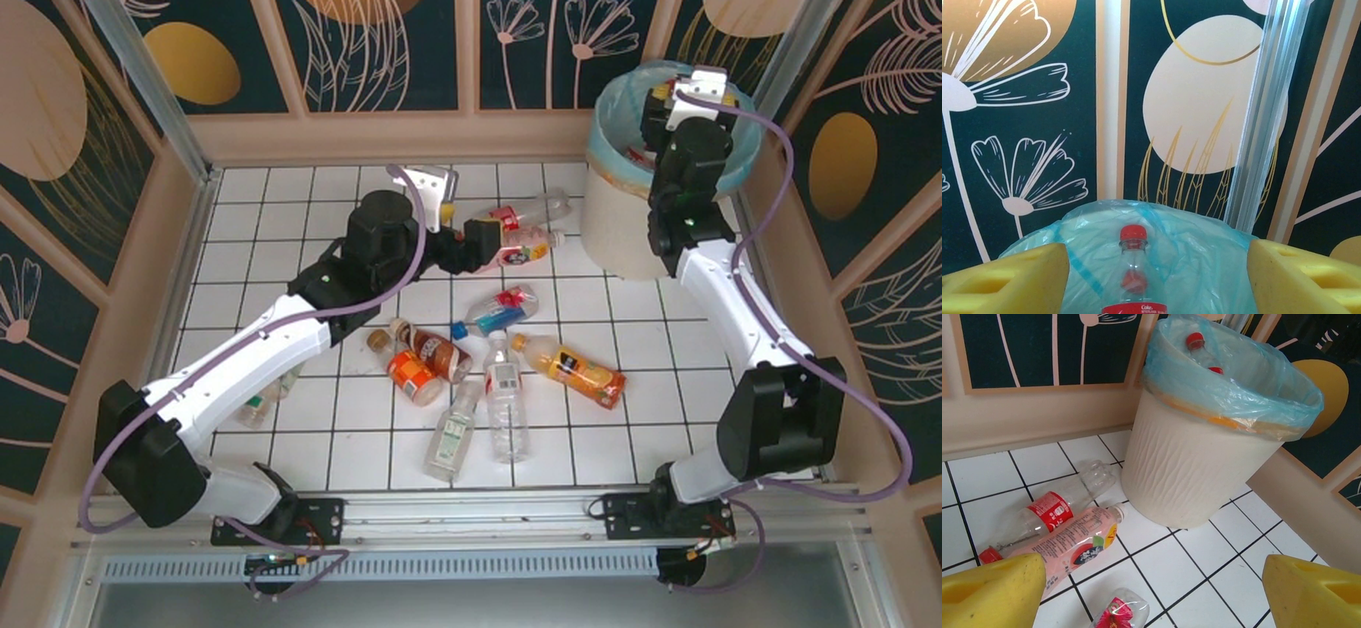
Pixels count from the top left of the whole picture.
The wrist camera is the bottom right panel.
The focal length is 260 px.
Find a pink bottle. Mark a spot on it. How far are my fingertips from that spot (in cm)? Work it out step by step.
Where the fingertips would meet: pixel (1154, 566), depth: about 9.4 cm
Pink bottle: pixel (1073, 540), depth: about 35.6 cm
Ahead = object depth - fingertip depth = 35.6 - 9.4 = 26.2 cm
Right of the fingertips: about -10.7 cm
Down from the fingertips: about 5.9 cm
Straight-line distance = sqrt(ahead^2 + right^2 + down^2) = sqrt(26.2^2 + (-10.7)^2 + 5.9^2) = 28.9 cm
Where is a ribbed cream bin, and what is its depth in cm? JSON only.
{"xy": [1191, 464], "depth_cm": 37.6}
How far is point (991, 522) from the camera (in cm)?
39.8
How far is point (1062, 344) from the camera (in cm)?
46.4
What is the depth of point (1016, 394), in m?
0.48
